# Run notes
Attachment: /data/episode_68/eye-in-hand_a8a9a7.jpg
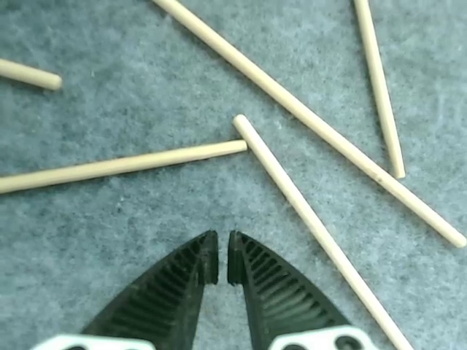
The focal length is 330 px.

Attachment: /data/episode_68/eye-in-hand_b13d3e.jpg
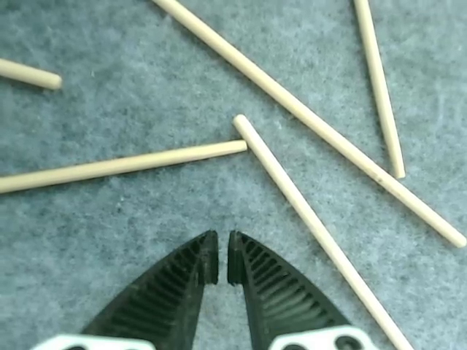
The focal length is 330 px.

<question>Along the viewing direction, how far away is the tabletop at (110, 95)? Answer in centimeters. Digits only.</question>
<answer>12.7</answer>
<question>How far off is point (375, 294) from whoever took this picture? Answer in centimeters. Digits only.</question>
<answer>14.4</answer>
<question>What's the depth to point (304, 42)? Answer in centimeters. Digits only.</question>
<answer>14.0</answer>
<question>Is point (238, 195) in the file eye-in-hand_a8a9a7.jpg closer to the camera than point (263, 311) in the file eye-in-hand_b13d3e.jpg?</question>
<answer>No.</answer>
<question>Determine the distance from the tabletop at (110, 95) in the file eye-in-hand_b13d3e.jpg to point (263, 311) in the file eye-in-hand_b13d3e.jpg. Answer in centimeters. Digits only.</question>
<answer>9.6</answer>
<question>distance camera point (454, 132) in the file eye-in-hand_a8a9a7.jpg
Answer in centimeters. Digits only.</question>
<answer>15.1</answer>
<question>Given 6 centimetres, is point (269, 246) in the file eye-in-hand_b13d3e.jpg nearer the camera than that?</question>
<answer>No.</answer>
